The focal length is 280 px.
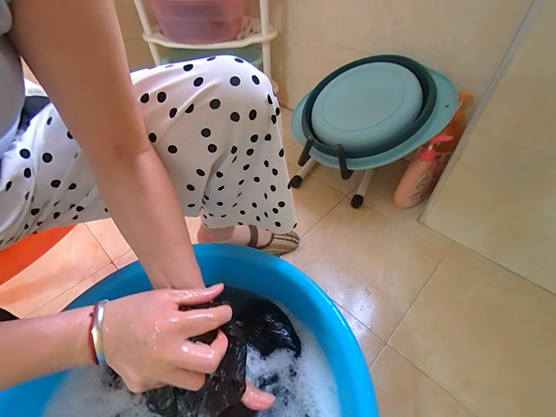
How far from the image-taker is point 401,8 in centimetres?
69.5

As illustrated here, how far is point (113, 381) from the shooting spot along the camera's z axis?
1.431 ft

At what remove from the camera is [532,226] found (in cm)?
58.9

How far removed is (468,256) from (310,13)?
34.72 inches

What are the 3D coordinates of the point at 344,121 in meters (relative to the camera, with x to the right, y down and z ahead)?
(0.182, -0.236, 0.760)

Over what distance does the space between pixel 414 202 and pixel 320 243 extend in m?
0.297

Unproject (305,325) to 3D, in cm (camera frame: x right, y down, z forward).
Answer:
(4.8, 20.2, 48.2)

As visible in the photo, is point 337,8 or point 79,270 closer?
point 79,270

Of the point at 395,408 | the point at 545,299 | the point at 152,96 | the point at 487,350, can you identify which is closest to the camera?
the point at 152,96

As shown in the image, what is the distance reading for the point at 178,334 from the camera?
260mm

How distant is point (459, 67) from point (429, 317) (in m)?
0.620

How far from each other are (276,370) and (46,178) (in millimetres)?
431

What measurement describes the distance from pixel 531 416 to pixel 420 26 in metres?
0.841

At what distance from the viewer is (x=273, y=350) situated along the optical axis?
464 mm

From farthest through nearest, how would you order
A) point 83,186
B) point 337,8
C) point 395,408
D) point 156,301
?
point 337,8
point 395,408
point 83,186
point 156,301

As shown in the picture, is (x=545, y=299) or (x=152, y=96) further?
(x=545, y=299)

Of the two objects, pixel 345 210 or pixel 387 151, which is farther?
pixel 345 210

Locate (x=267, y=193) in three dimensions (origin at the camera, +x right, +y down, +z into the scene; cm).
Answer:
(-1.8, -2.4, 45.1)

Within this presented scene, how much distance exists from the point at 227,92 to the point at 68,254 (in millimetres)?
670

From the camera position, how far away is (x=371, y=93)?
30.25 inches

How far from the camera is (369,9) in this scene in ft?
2.539

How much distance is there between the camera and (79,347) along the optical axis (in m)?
0.257

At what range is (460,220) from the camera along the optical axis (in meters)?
0.696
